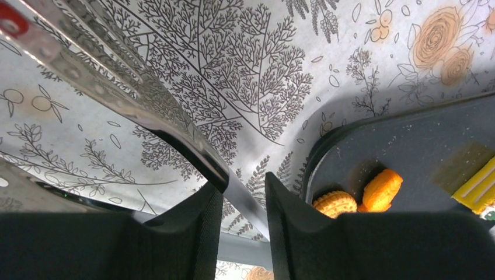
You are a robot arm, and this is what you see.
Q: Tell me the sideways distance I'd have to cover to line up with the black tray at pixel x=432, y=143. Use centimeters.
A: right by 17.3 centimeters
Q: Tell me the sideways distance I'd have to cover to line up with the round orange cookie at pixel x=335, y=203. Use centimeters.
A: right by 7.3 centimeters
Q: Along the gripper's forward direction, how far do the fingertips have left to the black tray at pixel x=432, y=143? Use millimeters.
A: 66 millimeters
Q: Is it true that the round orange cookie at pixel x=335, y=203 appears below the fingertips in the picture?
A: yes
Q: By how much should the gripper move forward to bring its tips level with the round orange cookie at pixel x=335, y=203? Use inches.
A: 0.4 inches
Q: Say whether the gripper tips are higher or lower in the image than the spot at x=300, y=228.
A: higher
